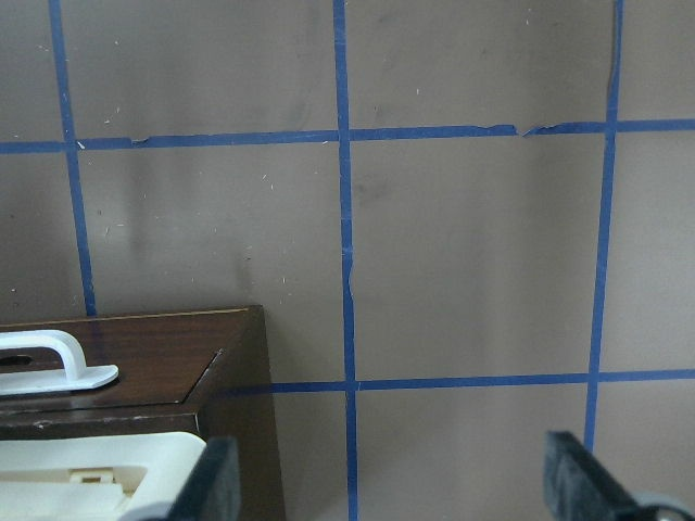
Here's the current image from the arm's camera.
Give the along-axis distance from the fingertip plane to the handle seen at (x=76, y=377). (in cm) Answer in a sentence.
It's 16.2 cm.
Does the handle seen at (x=76, y=377) sit on the left-hand side of the gripper in this picture?
yes
